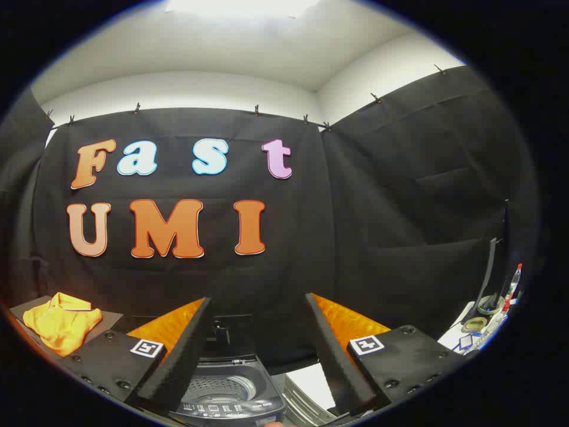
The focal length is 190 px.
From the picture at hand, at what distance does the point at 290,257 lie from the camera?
107.7cm

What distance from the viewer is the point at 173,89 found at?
1383 mm

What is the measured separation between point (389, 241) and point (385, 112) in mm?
894

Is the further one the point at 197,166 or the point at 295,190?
the point at 295,190

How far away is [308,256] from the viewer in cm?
111.8

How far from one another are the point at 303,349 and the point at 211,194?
4.246 feet

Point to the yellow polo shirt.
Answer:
(61, 328)

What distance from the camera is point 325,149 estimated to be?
140.0 centimetres

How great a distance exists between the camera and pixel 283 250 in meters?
1.066

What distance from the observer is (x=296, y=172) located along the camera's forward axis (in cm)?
122.4

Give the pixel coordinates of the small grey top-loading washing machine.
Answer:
[230, 397]

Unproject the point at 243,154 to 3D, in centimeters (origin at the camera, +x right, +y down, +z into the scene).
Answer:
(-23.4, -40.8, 109.7)

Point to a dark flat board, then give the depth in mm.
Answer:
[111,320], 307 mm

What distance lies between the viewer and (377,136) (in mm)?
1018

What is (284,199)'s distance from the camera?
1.132 metres

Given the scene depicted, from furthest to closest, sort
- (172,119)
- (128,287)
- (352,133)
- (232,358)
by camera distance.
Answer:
(352,133) → (172,119) → (128,287) → (232,358)

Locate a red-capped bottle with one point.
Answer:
(514, 283)

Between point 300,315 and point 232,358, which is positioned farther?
point 300,315

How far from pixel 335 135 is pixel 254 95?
119.9 cm

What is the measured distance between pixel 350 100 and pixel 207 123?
1.551 m

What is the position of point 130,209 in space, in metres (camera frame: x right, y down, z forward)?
(-0.770, -0.033, 0.754)
